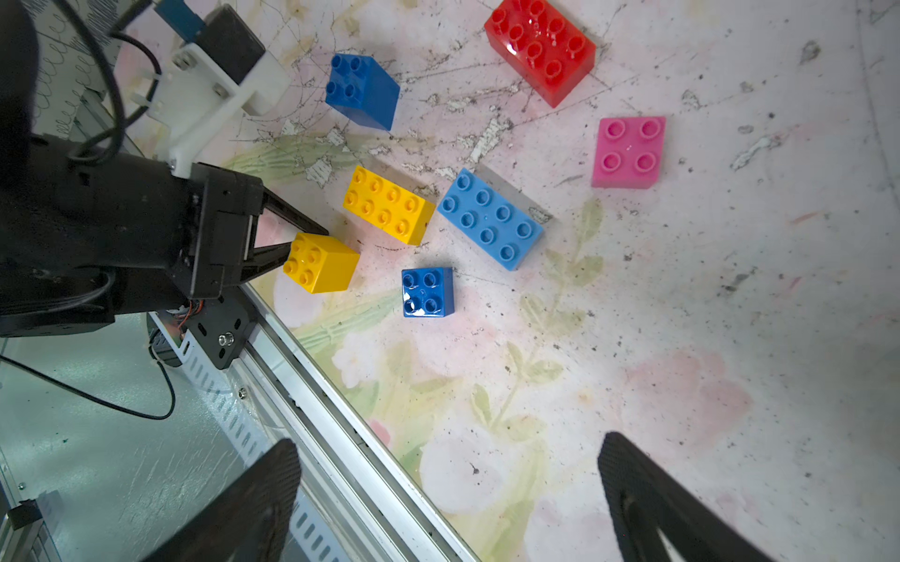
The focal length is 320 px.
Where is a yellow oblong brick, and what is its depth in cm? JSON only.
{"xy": [379, 202], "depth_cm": 22.6}
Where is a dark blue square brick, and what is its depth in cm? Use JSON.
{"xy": [429, 282], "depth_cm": 21.3}
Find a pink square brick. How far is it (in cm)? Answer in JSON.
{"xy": [629, 141], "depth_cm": 16.9}
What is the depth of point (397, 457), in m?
0.247
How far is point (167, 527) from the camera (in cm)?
34.5
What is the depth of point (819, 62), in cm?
15.5
